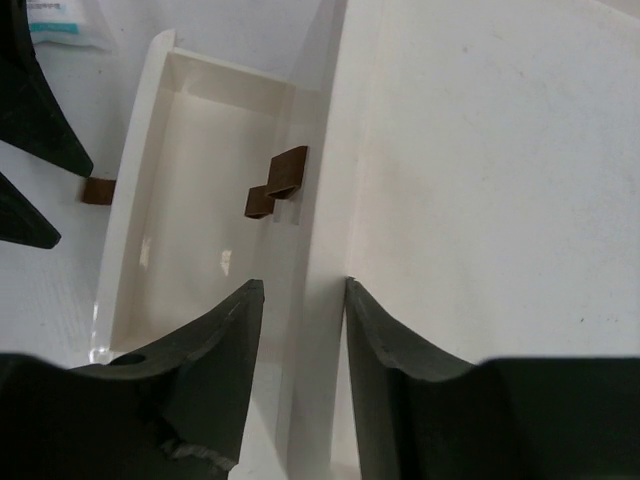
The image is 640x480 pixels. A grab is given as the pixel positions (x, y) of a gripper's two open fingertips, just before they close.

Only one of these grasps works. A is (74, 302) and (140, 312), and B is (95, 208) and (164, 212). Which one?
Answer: B

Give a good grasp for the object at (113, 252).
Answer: [[112, 175], [160, 184]]

